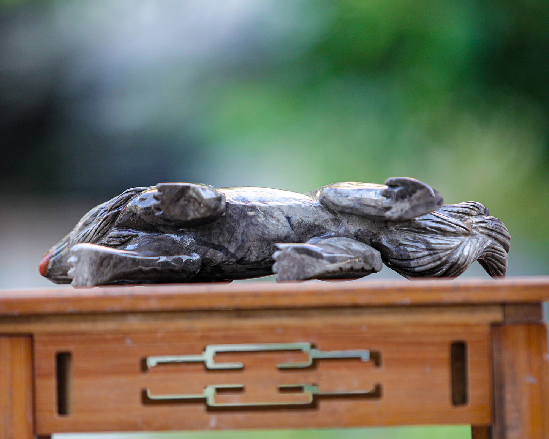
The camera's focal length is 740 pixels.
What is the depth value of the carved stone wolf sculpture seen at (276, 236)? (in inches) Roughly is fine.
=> 12 inches
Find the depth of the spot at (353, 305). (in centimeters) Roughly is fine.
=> 25 centimeters
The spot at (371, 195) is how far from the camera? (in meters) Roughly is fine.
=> 0.30 meters
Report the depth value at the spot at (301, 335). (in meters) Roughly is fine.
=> 0.25 meters
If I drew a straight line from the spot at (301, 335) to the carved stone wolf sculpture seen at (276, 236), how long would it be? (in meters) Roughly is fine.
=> 0.07 meters
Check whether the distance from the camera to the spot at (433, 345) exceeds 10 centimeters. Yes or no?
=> yes
